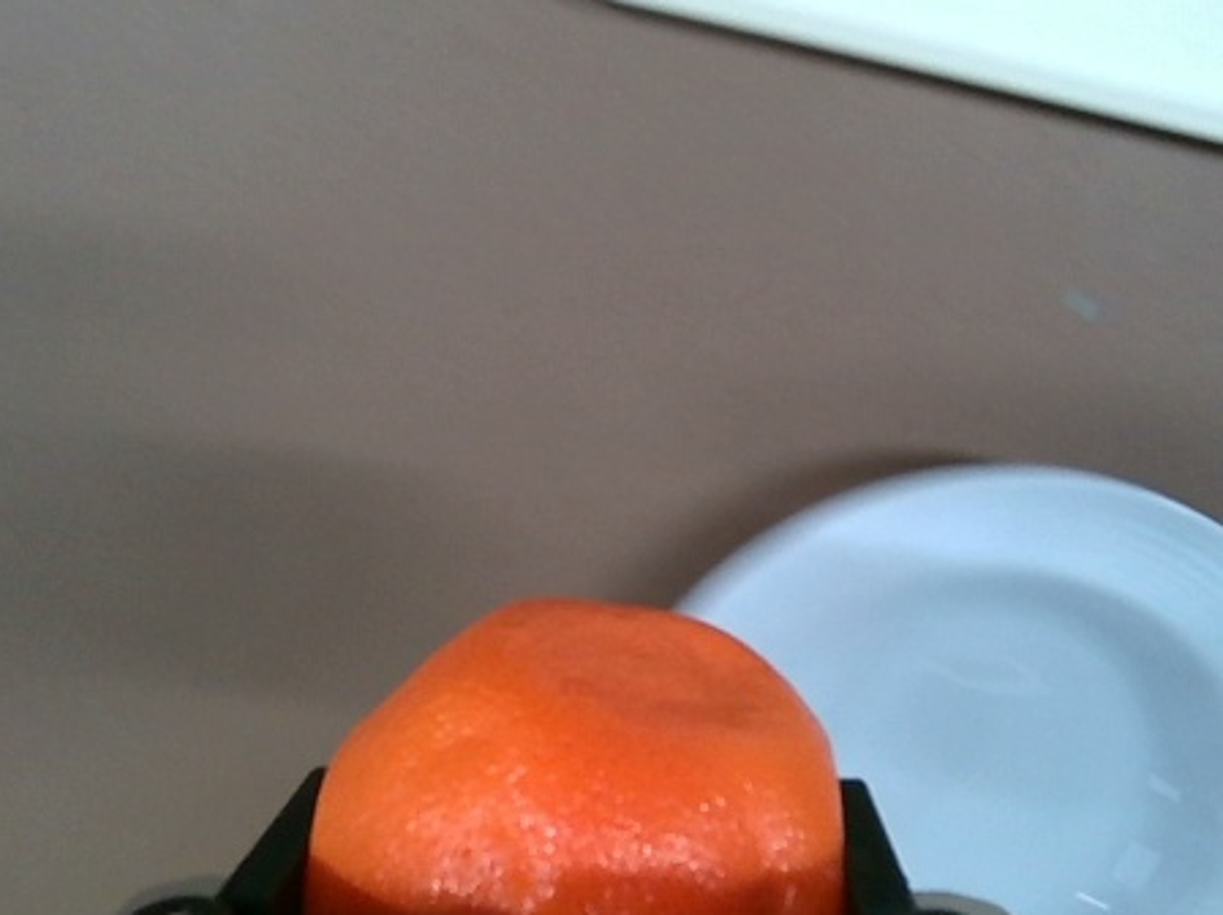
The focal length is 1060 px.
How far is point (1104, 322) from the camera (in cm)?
29.8
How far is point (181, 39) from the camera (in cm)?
27.5
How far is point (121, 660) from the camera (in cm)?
32.1
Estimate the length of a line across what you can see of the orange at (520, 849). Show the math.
Actual size ≈ 6.4 cm
Opposite edges: (311, 849), (840, 849)
Size in the image = 840 − 311 = 529 px
